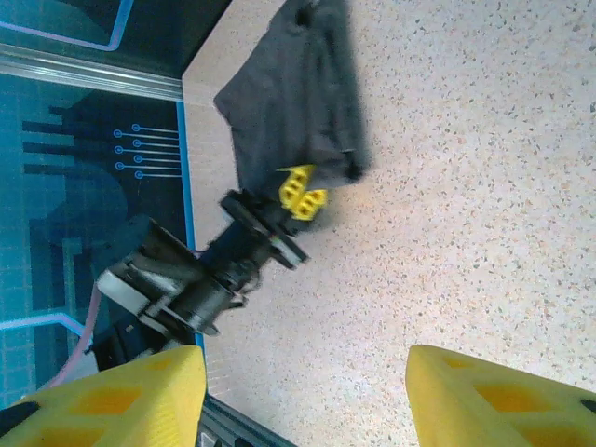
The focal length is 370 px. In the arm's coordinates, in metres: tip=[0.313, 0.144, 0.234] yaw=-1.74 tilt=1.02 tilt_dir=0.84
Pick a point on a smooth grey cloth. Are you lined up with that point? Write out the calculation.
Smooth grey cloth: pixel (291, 104)
Spot straight below the gripper: (595, 281)
Offset right in the picture ≈ -0.260 m
Offset up in the picture ≈ 0.177 m
Picture right, in the arm's axes = (cos(yaw), sin(yaw)) = (cos(-1.74), sin(-1.74)) = (-0.168, -0.986)
Picture up, in the arm's axes = (-sin(yaw), cos(yaw)) = (0.986, -0.168)
Move = offset right × picture right + offset up × picture up = -0.260 × (-0.168, -0.986) + 0.177 × (0.986, -0.168) = (0.218, 0.227) m
Target = tip + move = (0.313, 0.144) + (0.218, 0.227) = (0.531, 0.371) m
Distance to move = √(0.218² + 0.227²) = 0.315 m
Lined up (within 0.02 m)? 0.315 ≥ 0.02, so no
